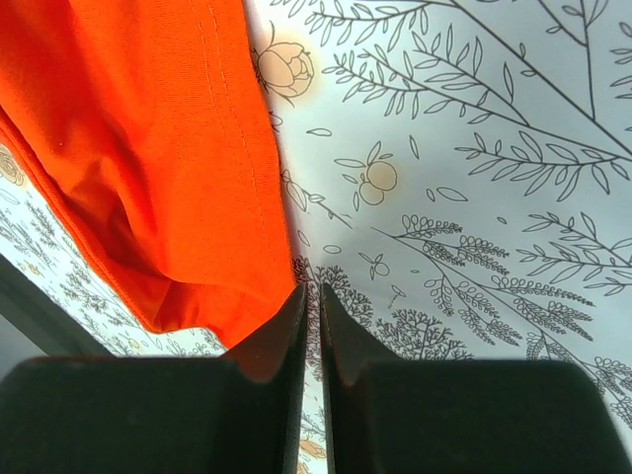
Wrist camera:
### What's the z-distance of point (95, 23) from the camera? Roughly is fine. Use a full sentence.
In camera coordinates, point (95, 23) has a depth of 13 cm.

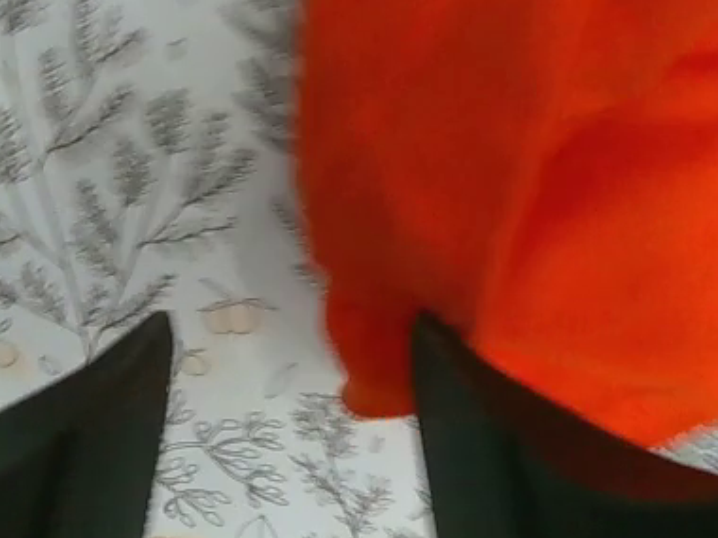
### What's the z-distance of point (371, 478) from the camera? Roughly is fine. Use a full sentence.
In camera coordinates, point (371, 478) has a depth of 21 cm.

